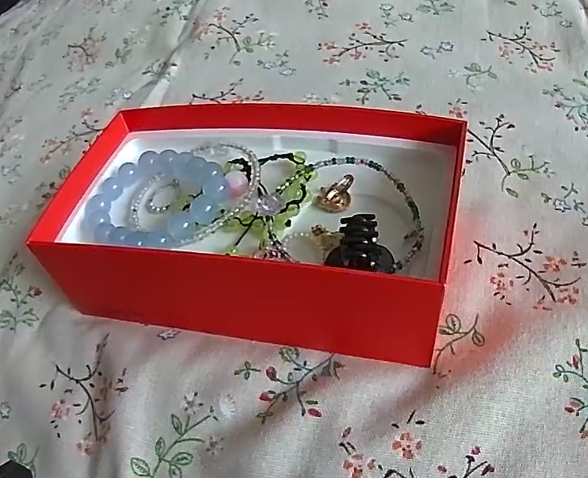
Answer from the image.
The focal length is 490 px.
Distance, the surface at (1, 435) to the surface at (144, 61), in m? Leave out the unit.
0.304
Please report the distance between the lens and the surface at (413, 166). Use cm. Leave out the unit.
20.8
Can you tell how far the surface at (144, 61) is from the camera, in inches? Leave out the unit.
15.2
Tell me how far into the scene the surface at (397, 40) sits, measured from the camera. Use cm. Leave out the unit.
33.1
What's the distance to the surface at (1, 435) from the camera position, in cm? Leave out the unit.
20.0
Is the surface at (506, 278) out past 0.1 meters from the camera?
Yes.
